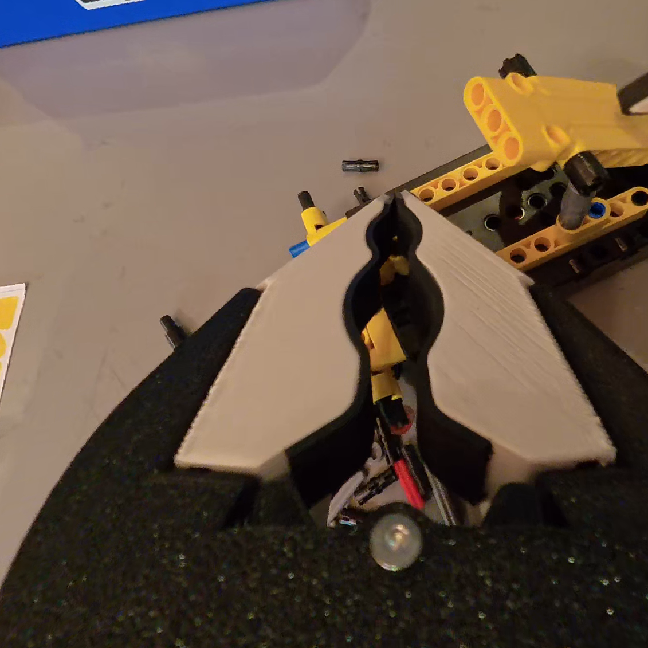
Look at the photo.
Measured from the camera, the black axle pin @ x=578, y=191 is 0.101m away.
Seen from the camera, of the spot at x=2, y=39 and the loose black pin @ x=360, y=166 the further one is the spot at x=2, y=39.
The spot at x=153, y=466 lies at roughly 0.072m from the camera.
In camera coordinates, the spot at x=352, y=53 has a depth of 0.214m.
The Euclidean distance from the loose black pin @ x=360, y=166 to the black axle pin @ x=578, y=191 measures 0.110m.
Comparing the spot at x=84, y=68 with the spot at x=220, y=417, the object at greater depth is the spot at x=84, y=68.
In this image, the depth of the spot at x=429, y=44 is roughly 0.199m.
